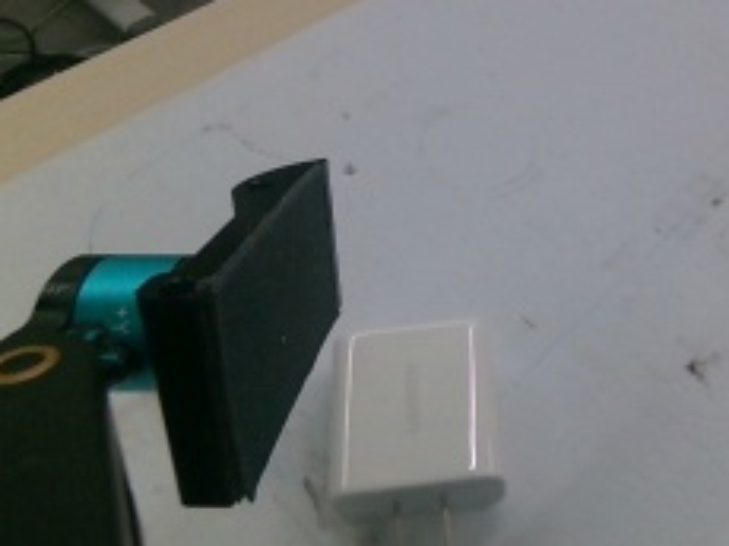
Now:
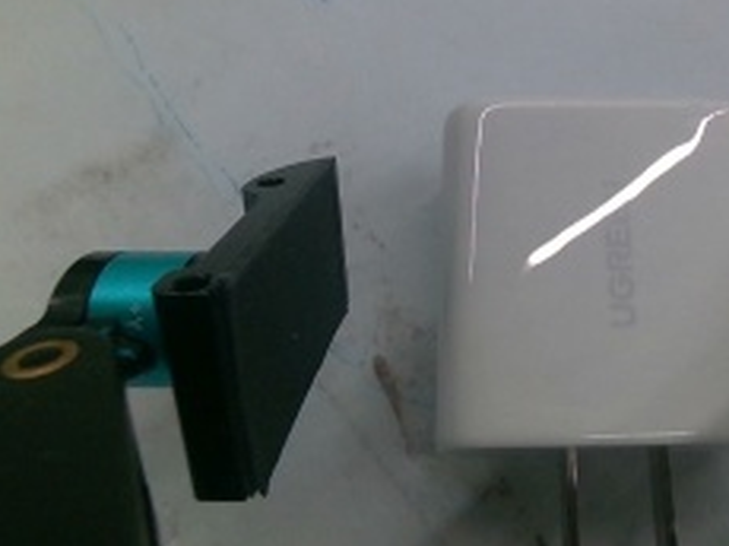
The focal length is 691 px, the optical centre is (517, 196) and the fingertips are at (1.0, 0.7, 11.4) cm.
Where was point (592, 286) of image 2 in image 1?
[401, 414]
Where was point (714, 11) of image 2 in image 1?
[494, 264]
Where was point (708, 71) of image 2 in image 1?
[487, 298]
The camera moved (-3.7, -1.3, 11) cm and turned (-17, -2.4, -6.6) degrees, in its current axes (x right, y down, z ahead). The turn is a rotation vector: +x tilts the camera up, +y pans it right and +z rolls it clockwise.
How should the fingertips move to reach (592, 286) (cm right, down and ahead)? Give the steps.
Match in image 1: (401, 414)
Lens distortion: small
With the camera's turn undone = (401, 414) rotated by (17, 2.4, 6.6) degrees = (424, 190)
Shift in x = 424 - 592 = -168 px
Pixels from centre = 424 - 517 = -93 px
Depth = (focal length · move right - pixels from centre · move ahead) / shift = (691 · (-3.7) - (-93) · 11) / (-168) = (-2556.7 - (-1023)) / (-168) = -1533.7 / (-168) = 9.1 cm
Right of the camera = (x - centre x) · depth / focal length = (592 - 517) · 9.1 / 691 = 1.0 cm
Down from the camera = (y - centre y) · depth / focal length = (286 - 196) · 9.1 / 691 = 1.2 cm
Offset = (right, down, depth) - fingertips = (1.0, 1.2, 9.1) - (1.0, 0.7, 11.4) = (0.0, 0.5, -2.3) cm
Between the fingers? yes
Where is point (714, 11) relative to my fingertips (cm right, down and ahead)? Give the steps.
Match in image 1: (494, 264)
Lens distortion: small
With the camera's turn undone = (494, 264) rotated by (17, 2.4, 6.6) degrees = (527, 56)
Shift in x = 527 - 714 = -187 px
Pixels from centre = 527 - 517 = 10 px
Depth = (focal length · move right - pixels from centre · move ahead) / shift = (691 · (-3.7) - 10 · 11) / (-187) = (-2556.7 - 110) / (-187) = -2666.7 / (-187) = 14.3 cm
Right of the camera = (x - centre x) · depth / focal length = (714 - 517) · 14.3 / 691 = 4.1 cm
Down from the camera = (y - centre y) · depth / focal length = (11 - 196) · 14.3 / 691 = -3.8 cm
Offset = (right, down, depth) - fingertips = (4.1, -3.8, 14.3) - (1.0, 0.7, 11.4) = (3.1, -4.5, 2.9) cm
Between the fingers? no
